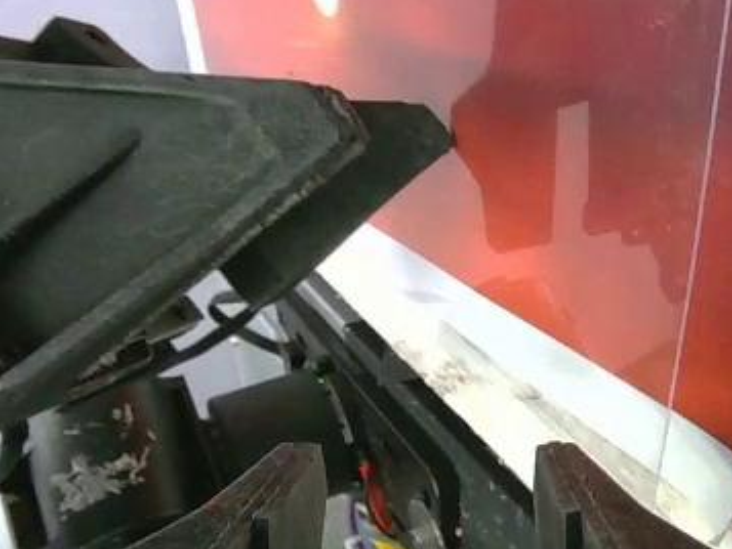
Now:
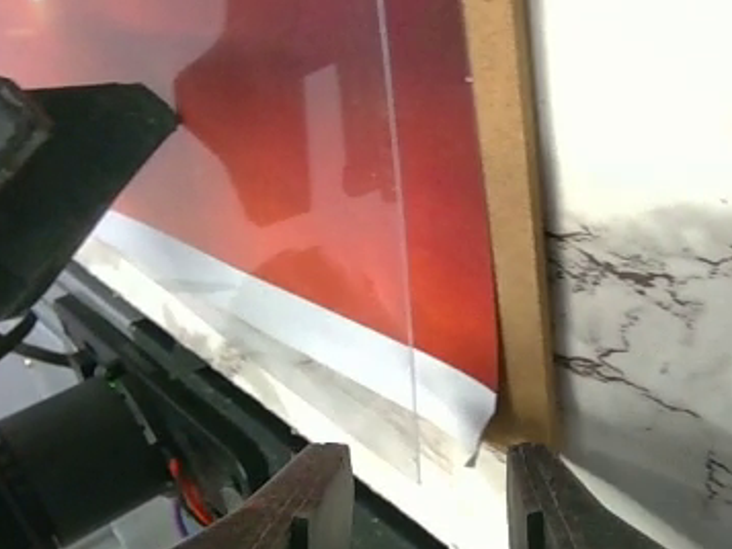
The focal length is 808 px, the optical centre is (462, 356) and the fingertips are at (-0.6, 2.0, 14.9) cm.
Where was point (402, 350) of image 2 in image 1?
[658, 409]
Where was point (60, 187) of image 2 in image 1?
[331, 193]
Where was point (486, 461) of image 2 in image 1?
out of view
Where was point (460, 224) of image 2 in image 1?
out of view
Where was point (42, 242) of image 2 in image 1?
[303, 242]
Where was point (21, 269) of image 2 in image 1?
[280, 264]
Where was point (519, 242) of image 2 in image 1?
out of view
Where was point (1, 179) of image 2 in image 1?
[313, 184]
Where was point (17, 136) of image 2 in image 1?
[339, 146]
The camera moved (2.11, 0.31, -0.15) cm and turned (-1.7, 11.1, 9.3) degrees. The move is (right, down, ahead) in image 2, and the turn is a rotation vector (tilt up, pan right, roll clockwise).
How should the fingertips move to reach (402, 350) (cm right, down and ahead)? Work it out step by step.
In image 1: (658, 409)
Lens distortion: small
Without the rotation = (658, 409) rotated by (1.7, -11.1, -9.3) degrees = (502, 365)
Disparity in x = 502 - 402 = 100 px
Pixels from centre = 502 - 462 = 40 px
Depth = (focal length * move right - pixels from centre * move ahead) / disparity = (808 * 2.11 - 40 * (-0.15)) / 100 = (1704.88 - (-6)) / 100 = 1710.88 / 100 = 17.1 cm
Right of the camera = (x - centre x) * depth / focal length = (402 - 462) * 17.1 / 808 = -1.3 cm
Down from the camera = (y - centre y) * depth / focal length = (350 - 356) * 17.1 / 808 = -0.1 cm
From the fingertips = (right, down, depth) - fingertips = (-1.3, -0.1, 17.1) - (-0.6, 2.0, 14.9) = (-0.7, -2.1, 2.2) cm
Between the fingers? no
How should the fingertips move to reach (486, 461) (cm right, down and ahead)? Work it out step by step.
In image 1: out of view, so can't triangulate
Depth by eye ≈ 17.9 cm
Right of the camera = (x - centre x) * depth / focal length = (486 - 462) * 17.9 / 808 = 0.5 cm
Down from the camera = (y - centre y) * depth / focal length = (461 - 356) * 17.9 / 808 = 2.3 cm
From the fingertips = (right, down, depth) - fingertips = (0.5, 2.3, 17.9) - (-0.6, 2.0, 14.9) = (1.1, 0.3, 3.0) cm
Between the fingers? no
